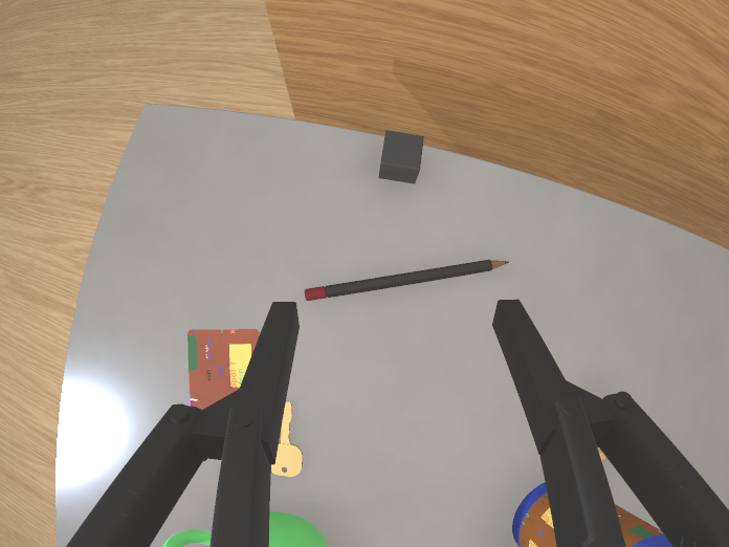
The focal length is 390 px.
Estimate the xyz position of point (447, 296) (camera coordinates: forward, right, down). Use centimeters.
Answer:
(26.7, 5.8, 1.6)

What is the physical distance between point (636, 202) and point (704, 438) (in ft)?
2.298

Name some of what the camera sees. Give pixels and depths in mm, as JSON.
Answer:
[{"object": "pencil", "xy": [401, 279], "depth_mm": 261}, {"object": "key", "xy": [287, 450], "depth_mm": 244}, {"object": "card", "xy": [218, 363], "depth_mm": 256}, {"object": "cube", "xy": [401, 156], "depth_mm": 255}]

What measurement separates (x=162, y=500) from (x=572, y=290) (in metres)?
0.288

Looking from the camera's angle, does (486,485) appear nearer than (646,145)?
Yes

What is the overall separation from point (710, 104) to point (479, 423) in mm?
598

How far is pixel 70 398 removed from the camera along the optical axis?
247 millimetres

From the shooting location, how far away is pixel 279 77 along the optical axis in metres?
1.097

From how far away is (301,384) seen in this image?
25.6 centimetres

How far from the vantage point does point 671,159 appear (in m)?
0.569

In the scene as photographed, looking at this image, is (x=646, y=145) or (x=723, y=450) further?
(x=646, y=145)

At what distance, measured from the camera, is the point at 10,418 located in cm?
89.7

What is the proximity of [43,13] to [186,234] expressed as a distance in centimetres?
216.3

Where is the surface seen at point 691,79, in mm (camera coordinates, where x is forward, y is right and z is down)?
(373, 468, -278)

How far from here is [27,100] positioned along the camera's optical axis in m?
1.093

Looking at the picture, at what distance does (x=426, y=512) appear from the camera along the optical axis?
9.51 inches

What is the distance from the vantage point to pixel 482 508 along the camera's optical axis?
0.242 m

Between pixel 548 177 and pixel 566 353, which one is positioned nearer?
pixel 566 353
